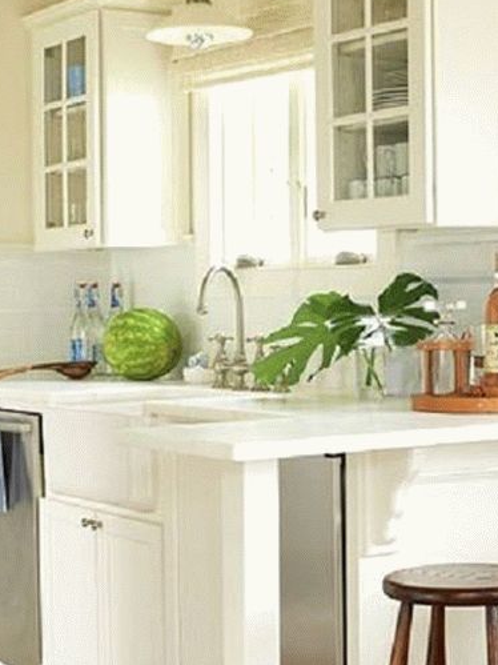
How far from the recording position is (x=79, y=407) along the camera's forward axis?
15.8 ft

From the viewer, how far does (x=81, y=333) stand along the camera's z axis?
5.98m

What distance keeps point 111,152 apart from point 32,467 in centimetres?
114

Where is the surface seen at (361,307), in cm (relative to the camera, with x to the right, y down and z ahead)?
(29, -7, 431)

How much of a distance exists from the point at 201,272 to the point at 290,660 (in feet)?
6.67

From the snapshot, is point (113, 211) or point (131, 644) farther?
point (113, 211)

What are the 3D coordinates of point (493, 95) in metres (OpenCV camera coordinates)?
(0.61, -0.59, 4.12)

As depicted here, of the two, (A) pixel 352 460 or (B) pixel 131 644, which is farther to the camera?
(B) pixel 131 644

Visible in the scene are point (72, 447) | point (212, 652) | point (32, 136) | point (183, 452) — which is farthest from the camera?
point (32, 136)

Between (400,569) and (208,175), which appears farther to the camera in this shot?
(208,175)

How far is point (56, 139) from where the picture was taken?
584 cm

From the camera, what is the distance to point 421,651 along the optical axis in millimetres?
3685

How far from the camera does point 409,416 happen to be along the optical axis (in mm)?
3849

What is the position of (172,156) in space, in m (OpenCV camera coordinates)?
(-0.26, -0.60, 5.67)

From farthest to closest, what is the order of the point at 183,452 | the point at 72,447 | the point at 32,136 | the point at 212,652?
the point at 32,136, the point at 72,447, the point at 212,652, the point at 183,452

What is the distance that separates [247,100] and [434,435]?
2182 mm

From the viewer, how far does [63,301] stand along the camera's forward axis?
609 cm

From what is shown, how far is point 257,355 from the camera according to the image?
5.22 m

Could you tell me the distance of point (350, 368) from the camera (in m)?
4.81

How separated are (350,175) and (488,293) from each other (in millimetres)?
483

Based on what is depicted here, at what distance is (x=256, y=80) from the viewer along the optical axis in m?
5.21

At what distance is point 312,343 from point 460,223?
50 cm

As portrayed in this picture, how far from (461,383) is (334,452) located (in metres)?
0.73
